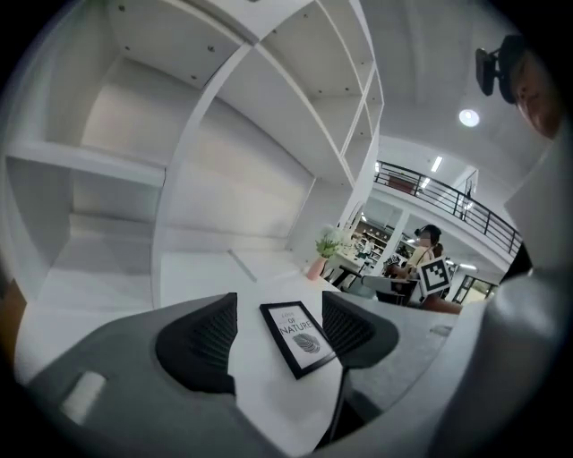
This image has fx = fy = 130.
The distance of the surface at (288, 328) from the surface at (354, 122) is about 0.700 m.
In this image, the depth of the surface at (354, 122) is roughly 0.397 m.
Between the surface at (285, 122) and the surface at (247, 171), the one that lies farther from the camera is the surface at (247, 171).
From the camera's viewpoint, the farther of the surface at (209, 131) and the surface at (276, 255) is the surface at (276, 255).
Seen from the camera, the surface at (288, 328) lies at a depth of 0.291 m.
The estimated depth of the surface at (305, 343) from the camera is 0.261 m.
